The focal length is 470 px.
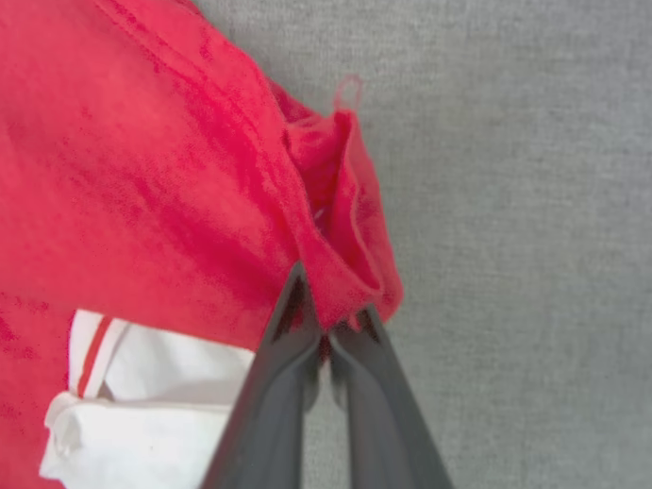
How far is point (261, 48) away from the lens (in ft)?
0.487

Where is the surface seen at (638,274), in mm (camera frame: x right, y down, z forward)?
(104, 10, 154)

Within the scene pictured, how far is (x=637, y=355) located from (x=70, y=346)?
197 mm

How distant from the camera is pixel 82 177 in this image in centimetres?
15.3

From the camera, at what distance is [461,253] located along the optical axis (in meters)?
0.154

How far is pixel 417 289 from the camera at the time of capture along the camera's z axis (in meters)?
0.156

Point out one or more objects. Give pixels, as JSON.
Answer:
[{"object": "garment", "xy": [336, 194]}]

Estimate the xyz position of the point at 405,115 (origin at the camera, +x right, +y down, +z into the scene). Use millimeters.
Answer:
(26, -42, 149)

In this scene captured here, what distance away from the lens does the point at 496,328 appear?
157mm

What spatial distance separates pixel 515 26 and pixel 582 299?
9.2 centimetres

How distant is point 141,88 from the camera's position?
0.482 ft

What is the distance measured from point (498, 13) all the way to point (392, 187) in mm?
64

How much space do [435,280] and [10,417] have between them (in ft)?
0.539

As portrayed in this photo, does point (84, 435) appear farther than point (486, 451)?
No

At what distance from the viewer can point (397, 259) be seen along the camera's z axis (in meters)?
0.155

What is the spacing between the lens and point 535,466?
0.166 metres
